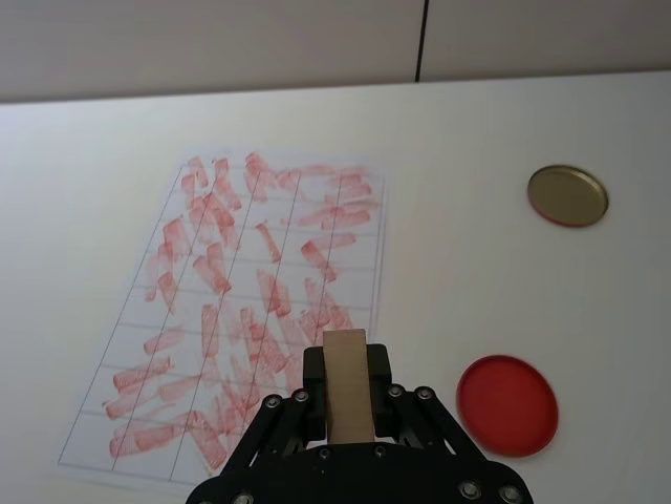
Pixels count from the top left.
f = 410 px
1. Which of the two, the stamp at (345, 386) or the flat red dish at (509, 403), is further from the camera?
It would be the flat red dish.
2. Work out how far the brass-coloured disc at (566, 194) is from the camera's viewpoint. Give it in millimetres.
Estimated at 359 millimetres.
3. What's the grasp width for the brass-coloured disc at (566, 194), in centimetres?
It's about 6.7 centimetres across.
